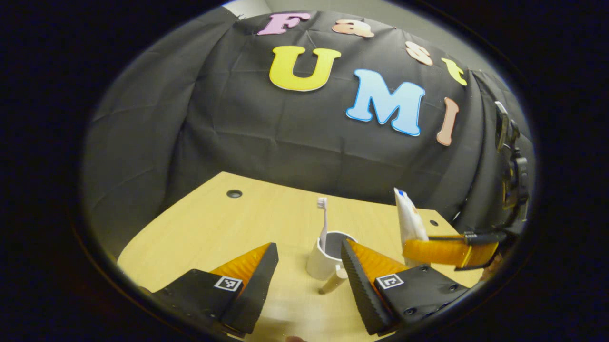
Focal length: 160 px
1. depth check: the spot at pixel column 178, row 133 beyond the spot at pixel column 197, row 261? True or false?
true
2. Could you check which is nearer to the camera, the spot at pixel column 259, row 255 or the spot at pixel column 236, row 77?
the spot at pixel column 259, row 255
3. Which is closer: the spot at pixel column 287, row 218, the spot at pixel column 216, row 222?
the spot at pixel column 216, row 222
